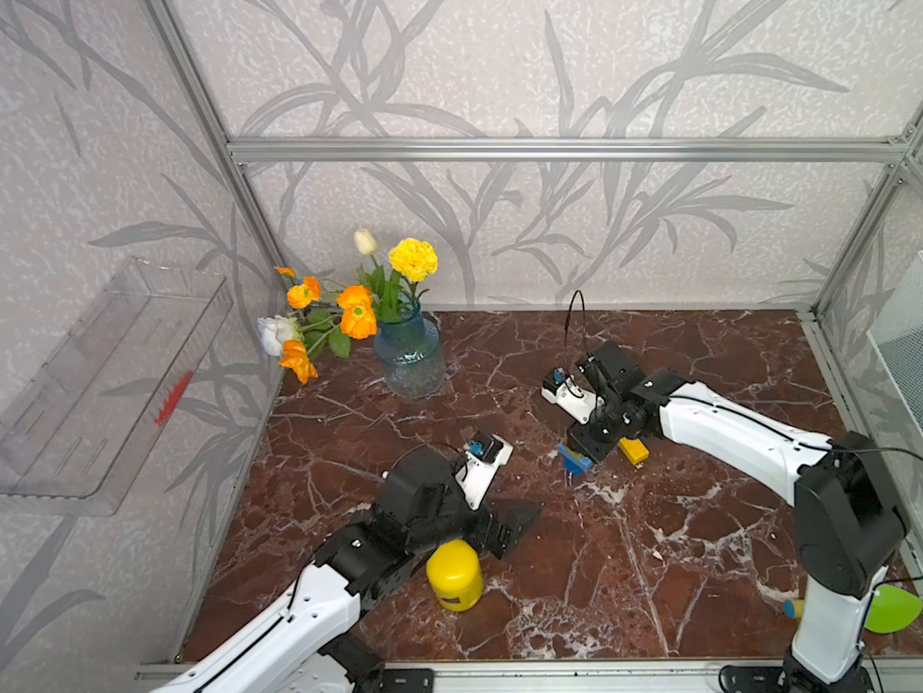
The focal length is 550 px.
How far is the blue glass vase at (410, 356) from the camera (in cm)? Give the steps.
Edges: (380, 364), (440, 347)
Physical size: about 11.1 cm
Size in the image = sqrt((440 - 380)^2 + (364 - 347)^2) = 62 px
Depth = focal length * physical size / size in the image = 550 * 11.1 / 62 = 98.5 cm
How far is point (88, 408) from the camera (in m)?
0.698
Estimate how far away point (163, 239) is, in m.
0.840
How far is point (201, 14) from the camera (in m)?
0.811
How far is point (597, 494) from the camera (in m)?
0.953
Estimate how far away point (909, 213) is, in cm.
99.7
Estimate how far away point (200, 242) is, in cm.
92.3
